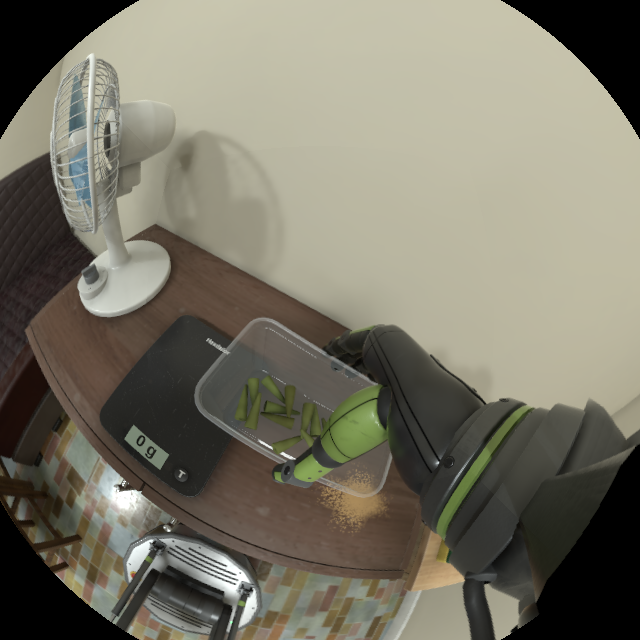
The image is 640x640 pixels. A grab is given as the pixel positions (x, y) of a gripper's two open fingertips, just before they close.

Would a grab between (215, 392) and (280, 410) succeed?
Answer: No

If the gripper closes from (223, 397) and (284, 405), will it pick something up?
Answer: No

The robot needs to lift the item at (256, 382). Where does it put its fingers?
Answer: [[232, 393], [298, 425]]

